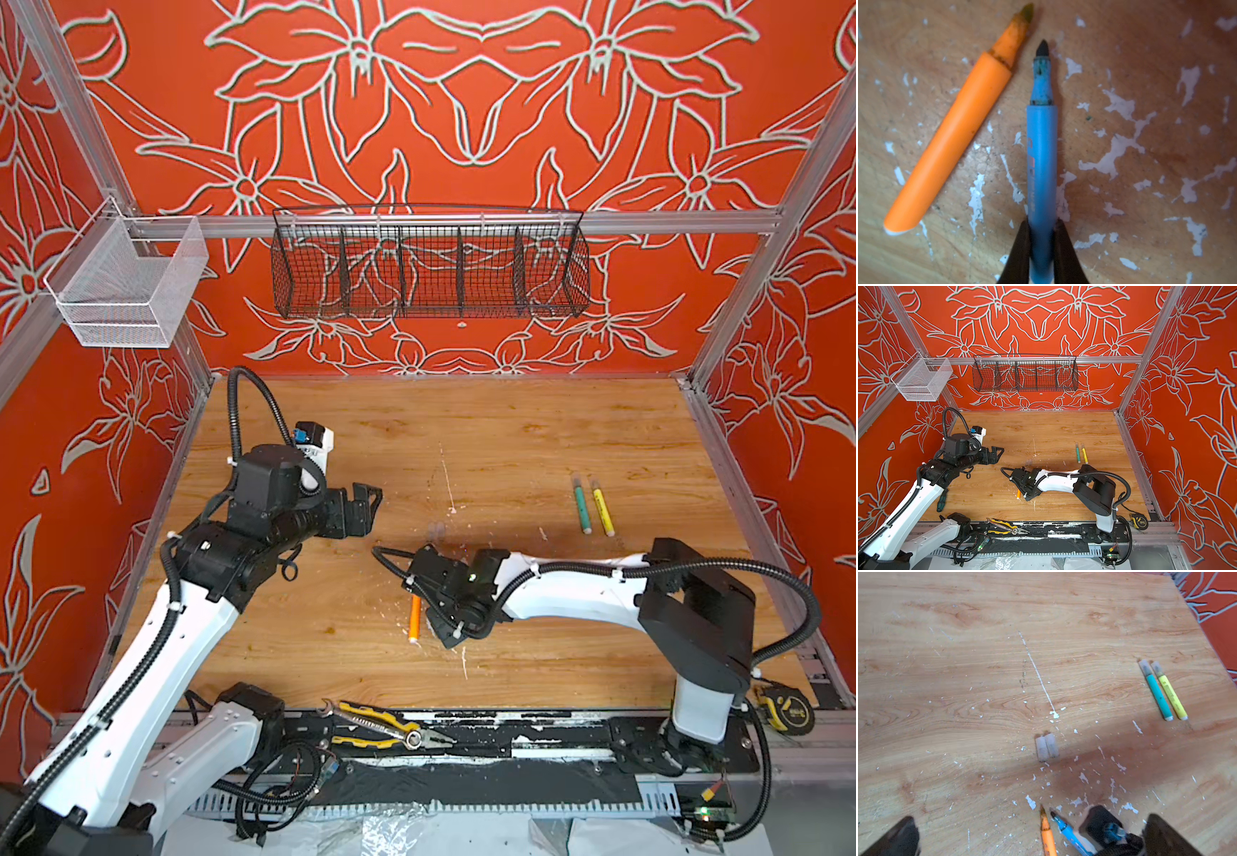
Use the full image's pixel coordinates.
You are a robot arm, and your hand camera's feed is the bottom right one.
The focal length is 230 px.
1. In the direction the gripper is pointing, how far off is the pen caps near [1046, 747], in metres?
approximately 0.232 m
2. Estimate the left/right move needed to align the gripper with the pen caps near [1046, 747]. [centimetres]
right 3.5 cm
